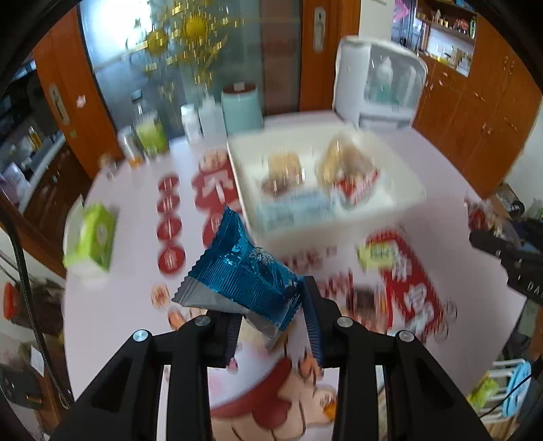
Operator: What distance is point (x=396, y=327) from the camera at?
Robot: 25.3 centimeters
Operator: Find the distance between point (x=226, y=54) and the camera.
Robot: 41.2 centimeters
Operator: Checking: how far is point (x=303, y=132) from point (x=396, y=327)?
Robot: 40.6 centimeters
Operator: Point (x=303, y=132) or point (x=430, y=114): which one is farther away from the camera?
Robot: Point (x=430, y=114)
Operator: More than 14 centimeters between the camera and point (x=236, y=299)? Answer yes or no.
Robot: No
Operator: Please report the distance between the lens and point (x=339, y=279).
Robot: 30.5 centimeters
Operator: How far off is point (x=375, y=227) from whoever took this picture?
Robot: 32.4 centimeters
